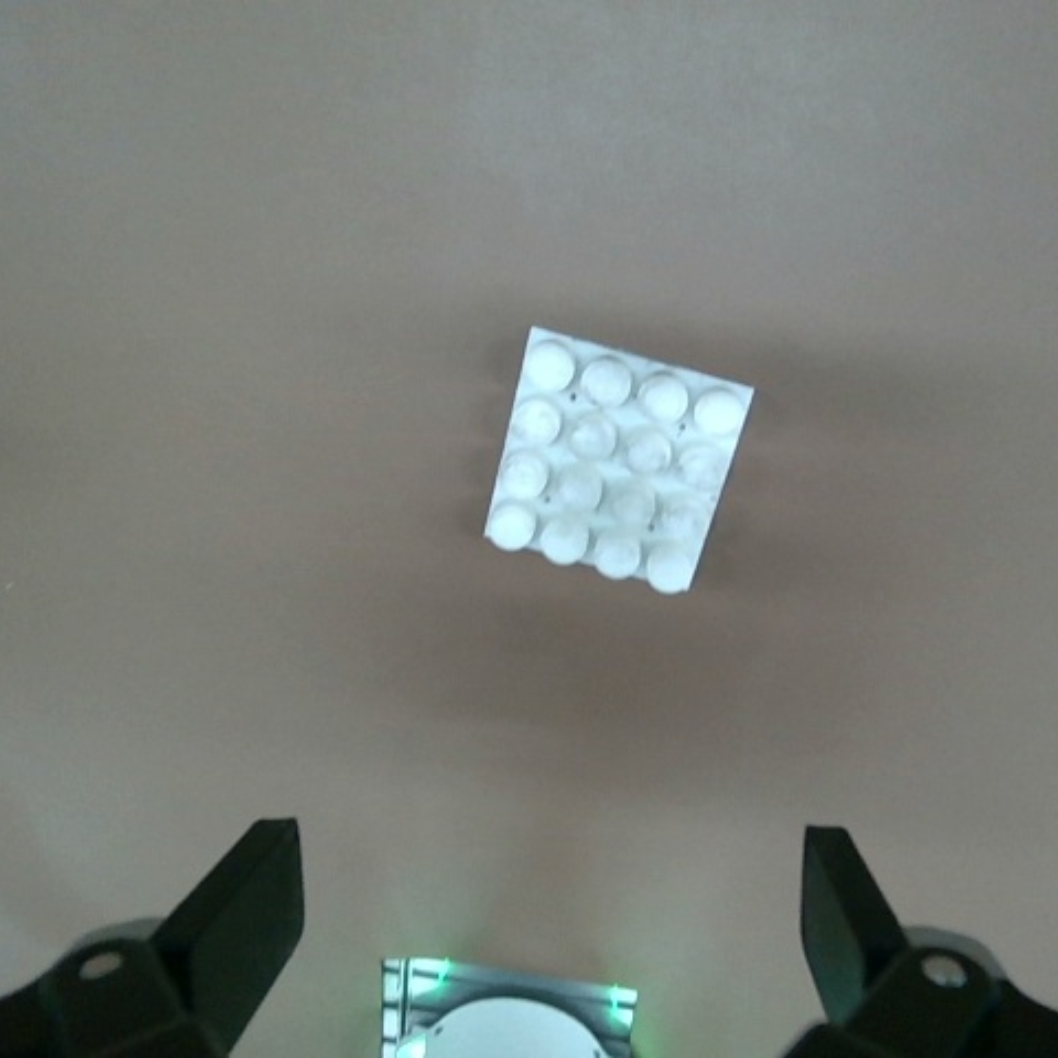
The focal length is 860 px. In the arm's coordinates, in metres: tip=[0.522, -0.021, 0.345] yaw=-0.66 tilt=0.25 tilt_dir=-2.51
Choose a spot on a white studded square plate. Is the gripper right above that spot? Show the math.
White studded square plate: at (622, 439)
Going straight down, the gripper lands at: (631, 432)
Gap right in the image ~ -0.006 m
Gap up in the image ~ -0.004 m
Image right, in the arm's axes = (cos(yaw), sin(yaw)) = (cos(-0.66), sin(-0.66)) = (0.790, -0.613)
Image up, in the arm's axes = (-sin(yaw), cos(yaw)) = (0.613, 0.790)
Move = gap right * image right + gap up * image up = -0.006 * (0.790, -0.613) + (-0.004) * (0.613, 0.790) = (-0.007, 0.001) m
Target = tip + move = (0.522, -0.021) + (-0.007, 0.001) = (0.515, -0.020) m
Distance to move = sqrt((-0.007)**2 + 0.001**2) = 0.007 m
Lined up (within 0.02 m)? 0.007 < 0.02, so yes
